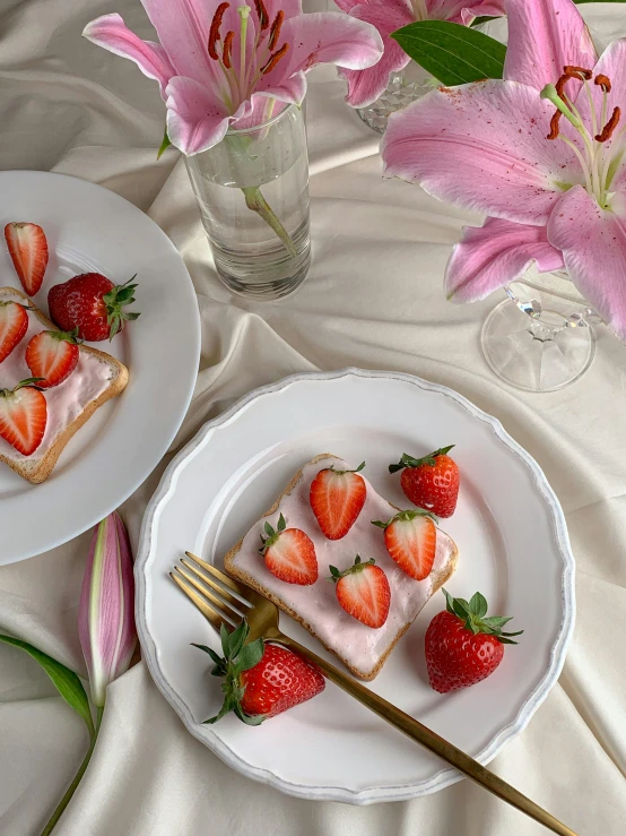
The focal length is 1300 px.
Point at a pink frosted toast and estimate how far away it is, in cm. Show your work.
Location: (341, 556)
Opposite edges: (267, 515), (409, 626)
Apparent size = sqrt((409 - 267)^2 + (626 - 515)^2) = 180 px
Physical size ≈ 9.5 cm
Distance from the camera = focal length * physical size / apparent size = 1300 * 9.5 / 180 = 68.6 cm
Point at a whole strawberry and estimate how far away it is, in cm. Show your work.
Location: (260, 678)
Opposite edges: (194, 646), (315, 695)
Apparent size = sqrt((315 - 194)^2 + (695 - 646)^2) = 131 px
Physical size ≈ 6.5 cm
Distance from the camera = focal length * physical size / apparent size = 1300 * 6.5 / 131 = 64.5 cm
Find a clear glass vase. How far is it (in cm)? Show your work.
Location: (257, 205)
Opposite edges: (257, 126), (259, 298)
Apparent size = sqrt((259 - 257)^2 + (298 - 126)^2) = 172 px
Physical size ≈ 9.7 cm
Distance from the camera = focal length * physical size / apparent size = 1300 * 9.7 / 172 = 73.3 cm
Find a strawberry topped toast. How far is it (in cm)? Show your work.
Location: (345, 562)
Opposite edges: (268, 513), (419, 610)
Apparent size = sqrt((419 - 268)^2 + (610 - 513)^2) = 179 px
Physical size ≈ 9.5 cm
Distance from the camera = focal length * physical size / apparent size = 1300 * 9.5 / 179 = 69.0 cm
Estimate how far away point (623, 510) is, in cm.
71.7
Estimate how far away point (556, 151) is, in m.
0.586
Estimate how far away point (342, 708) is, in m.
0.665
